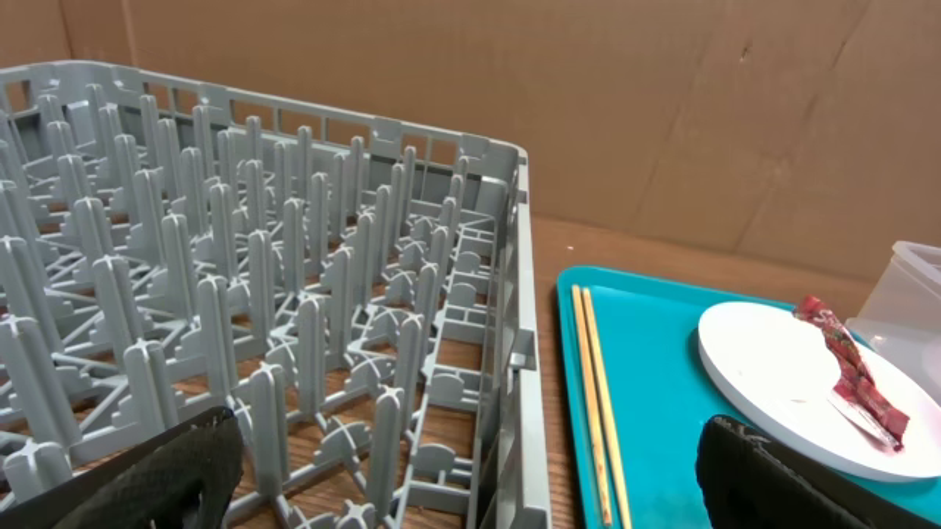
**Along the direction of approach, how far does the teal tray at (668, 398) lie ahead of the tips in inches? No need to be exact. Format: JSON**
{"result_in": 8}

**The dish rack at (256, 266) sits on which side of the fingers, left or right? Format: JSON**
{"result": "left"}

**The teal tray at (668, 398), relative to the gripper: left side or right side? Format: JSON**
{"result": "right"}

